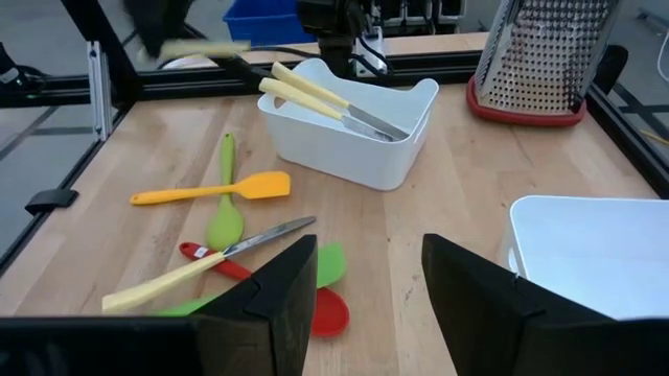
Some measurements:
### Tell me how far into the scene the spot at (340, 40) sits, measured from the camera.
0.500m.

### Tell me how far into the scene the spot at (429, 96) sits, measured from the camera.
0.411m.

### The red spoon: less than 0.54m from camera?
Yes.

